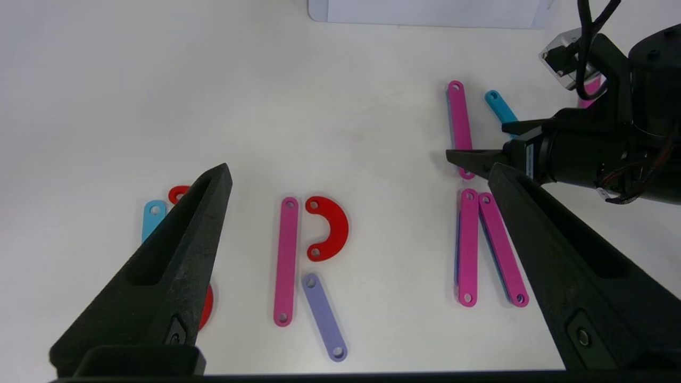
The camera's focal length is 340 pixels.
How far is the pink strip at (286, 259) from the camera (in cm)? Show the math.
Physical span ≈ 12.9 cm
Edges: (282, 326), (291, 197)
Span in the image = √((291 - 282)² + (326 - 197)²) = 129 px
Depth = focal length × physical span / span in the image = 340 × 12.9 / 129 = 34.0 cm
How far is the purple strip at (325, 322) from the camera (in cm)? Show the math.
Physical span ≈ 8.9 cm
Edges: (307, 274), (341, 361)
Span in the image = √((341 - 307)² + (361 - 274)²) = 93 px
Depth = focal length × physical span / span in the image = 340 × 8.9 / 93 = 32.5 cm
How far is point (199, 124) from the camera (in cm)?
38.3
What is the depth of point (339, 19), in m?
0.453
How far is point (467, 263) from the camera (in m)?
0.370
